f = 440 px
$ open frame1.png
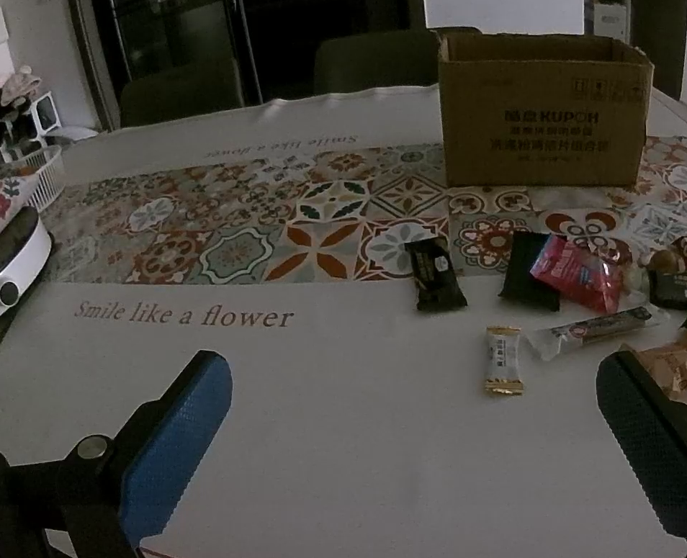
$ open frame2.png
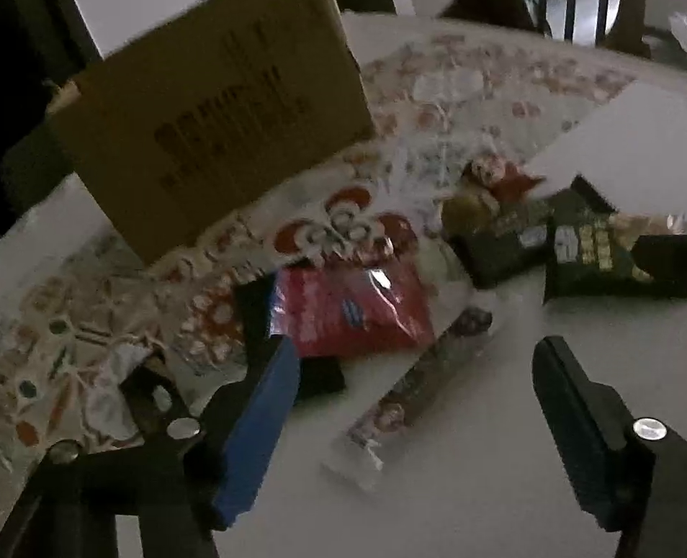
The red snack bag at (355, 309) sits 209 mm from the camera.
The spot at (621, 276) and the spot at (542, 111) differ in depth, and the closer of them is the spot at (621, 276).
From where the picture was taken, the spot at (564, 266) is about 186 mm away.
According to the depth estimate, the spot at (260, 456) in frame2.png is 89 mm from the camera.
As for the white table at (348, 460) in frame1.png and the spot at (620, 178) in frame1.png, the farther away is the spot at (620, 178) in frame1.png.
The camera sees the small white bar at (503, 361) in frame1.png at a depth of 290 mm.
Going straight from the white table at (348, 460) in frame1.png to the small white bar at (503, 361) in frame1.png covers 125 mm.
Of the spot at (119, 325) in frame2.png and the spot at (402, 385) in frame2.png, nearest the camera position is the spot at (402, 385) in frame2.png.
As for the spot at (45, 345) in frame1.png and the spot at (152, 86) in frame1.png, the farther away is the spot at (152, 86) in frame1.png.
